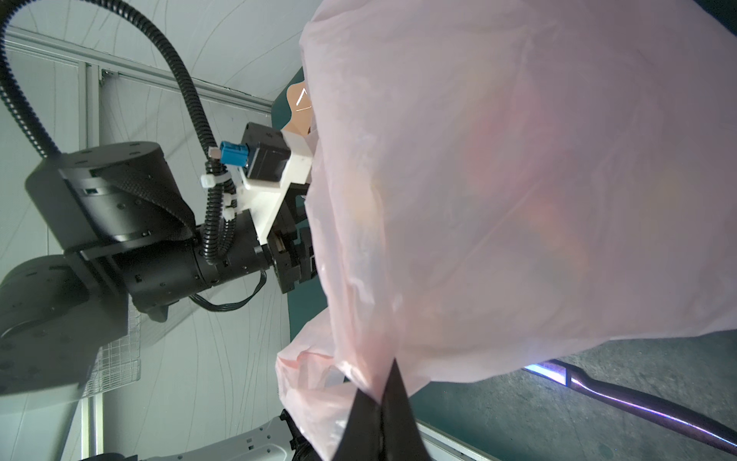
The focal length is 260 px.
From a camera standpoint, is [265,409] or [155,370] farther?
[265,409]

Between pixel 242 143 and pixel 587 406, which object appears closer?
pixel 242 143

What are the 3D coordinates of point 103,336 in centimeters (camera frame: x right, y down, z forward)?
(-22.1, 8.6, 20.7)

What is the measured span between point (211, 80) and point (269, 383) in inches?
31.41

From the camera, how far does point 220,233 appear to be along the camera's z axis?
0.213m

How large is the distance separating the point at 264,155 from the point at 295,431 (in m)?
0.444

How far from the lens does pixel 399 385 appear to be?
7.6 cm

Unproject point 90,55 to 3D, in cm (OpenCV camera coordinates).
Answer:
(-62.0, -33.4, 55.2)

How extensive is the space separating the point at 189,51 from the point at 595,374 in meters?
0.914

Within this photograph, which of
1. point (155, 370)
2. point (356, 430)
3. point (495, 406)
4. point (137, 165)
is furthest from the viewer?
point (155, 370)

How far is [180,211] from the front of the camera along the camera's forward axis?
0.667 feet

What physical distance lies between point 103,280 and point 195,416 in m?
0.575

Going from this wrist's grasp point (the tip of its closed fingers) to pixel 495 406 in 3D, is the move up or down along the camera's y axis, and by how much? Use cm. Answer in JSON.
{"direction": "down", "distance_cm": 16.8}

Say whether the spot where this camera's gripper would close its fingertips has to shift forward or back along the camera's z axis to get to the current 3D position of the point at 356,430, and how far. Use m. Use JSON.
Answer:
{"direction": "back", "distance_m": 0.033}

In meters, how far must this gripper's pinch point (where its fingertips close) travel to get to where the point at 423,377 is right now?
0.023

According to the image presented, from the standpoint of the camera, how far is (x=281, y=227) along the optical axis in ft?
0.772

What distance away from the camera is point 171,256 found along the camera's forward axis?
215mm

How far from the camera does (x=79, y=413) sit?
45.5cm

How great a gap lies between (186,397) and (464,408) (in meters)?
0.601

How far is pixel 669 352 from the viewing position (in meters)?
0.217

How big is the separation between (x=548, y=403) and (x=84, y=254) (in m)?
0.442

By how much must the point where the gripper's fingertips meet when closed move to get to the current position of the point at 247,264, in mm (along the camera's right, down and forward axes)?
(-116, -15, 137)

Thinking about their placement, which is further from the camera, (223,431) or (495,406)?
(223,431)

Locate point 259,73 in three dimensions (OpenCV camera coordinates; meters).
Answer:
(-0.337, -0.393, 0.728)

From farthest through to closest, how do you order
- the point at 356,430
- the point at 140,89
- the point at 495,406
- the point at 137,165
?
the point at 140,89 → the point at 495,406 → the point at 137,165 → the point at 356,430

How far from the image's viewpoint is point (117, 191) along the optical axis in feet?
0.584

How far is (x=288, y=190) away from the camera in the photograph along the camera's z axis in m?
0.231
